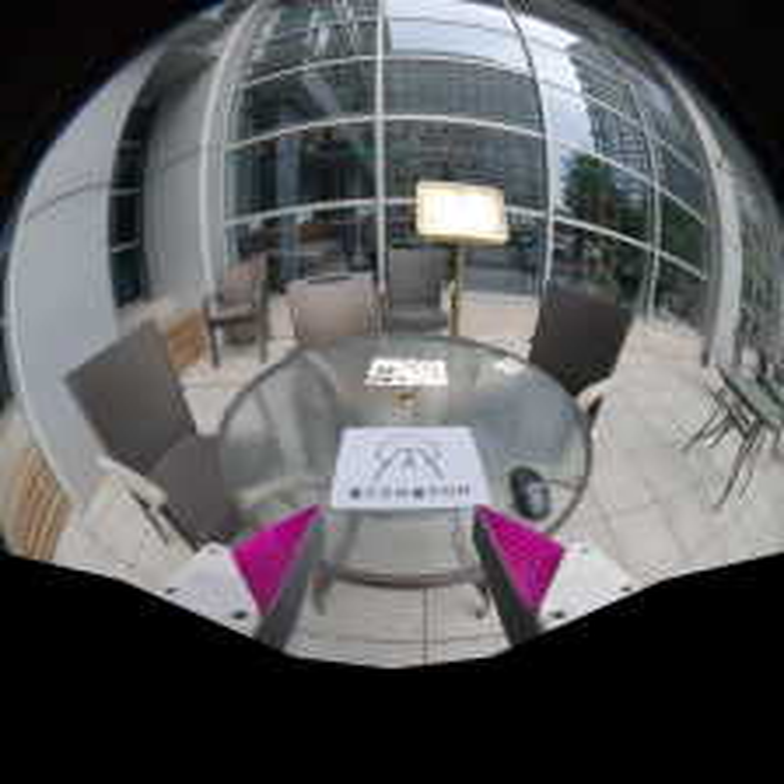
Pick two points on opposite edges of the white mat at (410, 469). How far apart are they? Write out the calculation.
Real span ≈ 26.4 cm
Endpoints: (337, 469), (481, 469)
Apparent span = 481 - 337 = 144 px
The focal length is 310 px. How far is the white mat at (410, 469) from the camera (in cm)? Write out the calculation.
Depth = focal length × real span / apparent span = 310 × 26.4 / 144 = 56.8 cm
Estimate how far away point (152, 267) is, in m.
2.62
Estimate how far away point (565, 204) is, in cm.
243.1
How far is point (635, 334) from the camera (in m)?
2.98
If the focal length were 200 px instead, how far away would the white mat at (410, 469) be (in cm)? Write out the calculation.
Depth = focal length × real span / apparent span = 200 × 26.4 / 144 = 36.7 cm
